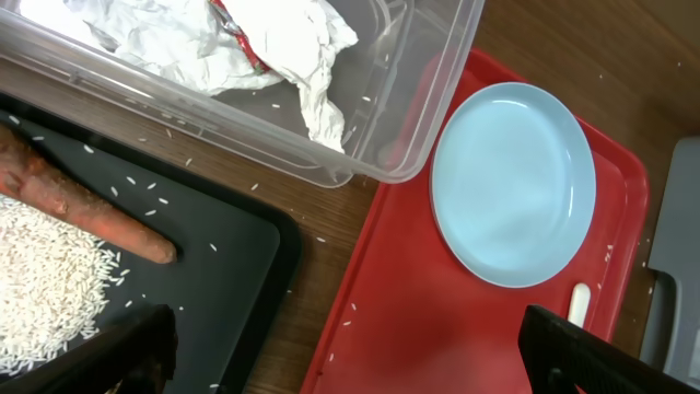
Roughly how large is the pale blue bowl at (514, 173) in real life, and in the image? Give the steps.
Real size ≈ 18.7 cm
Opposite edges: (513, 83), (513, 287)
Apparent size = 287 − 83 = 204 px
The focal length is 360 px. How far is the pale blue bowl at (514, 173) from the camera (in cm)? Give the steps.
Distance = focal length × real size / apparent size = 360 × 18.7 / 204 = 33.0 cm
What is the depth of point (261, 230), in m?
0.27
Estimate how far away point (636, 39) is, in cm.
39.9
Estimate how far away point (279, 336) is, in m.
0.27
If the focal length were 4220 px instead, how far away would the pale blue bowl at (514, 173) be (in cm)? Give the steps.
Distance = focal length × real size / apparent size = 4220 × 18.7 / 204 = 386.8 cm
